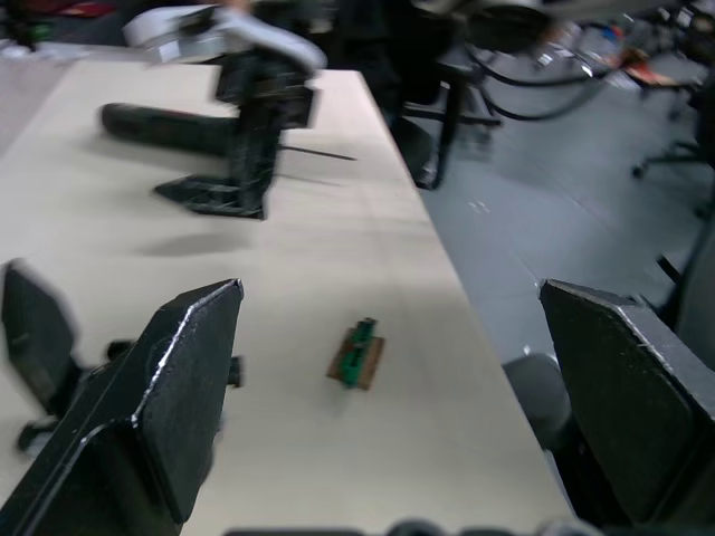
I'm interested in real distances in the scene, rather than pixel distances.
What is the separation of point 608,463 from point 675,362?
24 mm

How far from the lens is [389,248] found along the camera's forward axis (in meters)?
0.37

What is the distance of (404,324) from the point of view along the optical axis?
1.006ft

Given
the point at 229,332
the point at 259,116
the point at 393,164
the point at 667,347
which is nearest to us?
the point at 667,347

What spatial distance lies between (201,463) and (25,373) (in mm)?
110

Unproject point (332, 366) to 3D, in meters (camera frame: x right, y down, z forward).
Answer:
(-0.015, 0.062, 0.274)

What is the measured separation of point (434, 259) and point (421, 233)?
0.04m

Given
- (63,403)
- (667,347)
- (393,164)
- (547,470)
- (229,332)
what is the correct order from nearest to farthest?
(667,347), (229,332), (63,403), (547,470), (393,164)

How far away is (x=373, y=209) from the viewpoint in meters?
0.41

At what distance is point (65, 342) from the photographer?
16.3 centimetres

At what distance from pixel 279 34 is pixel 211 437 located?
27.6 centimetres

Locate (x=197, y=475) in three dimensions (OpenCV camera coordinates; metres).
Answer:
(-0.027, 0.035, 0.073)

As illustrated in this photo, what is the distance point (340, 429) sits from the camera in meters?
0.24

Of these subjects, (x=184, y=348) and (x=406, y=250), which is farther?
(x=406, y=250)

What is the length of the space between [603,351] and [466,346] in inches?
8.90

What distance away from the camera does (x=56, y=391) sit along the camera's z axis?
0.15 meters

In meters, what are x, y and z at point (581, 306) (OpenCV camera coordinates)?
(0.044, 0.008, 0.084)

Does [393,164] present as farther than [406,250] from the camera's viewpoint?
Yes

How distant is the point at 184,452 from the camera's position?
6.9 cm

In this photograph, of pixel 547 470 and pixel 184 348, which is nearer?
pixel 184 348

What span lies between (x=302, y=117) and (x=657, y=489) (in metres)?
0.31

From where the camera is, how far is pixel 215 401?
3.30 inches

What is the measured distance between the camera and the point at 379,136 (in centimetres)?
52.1
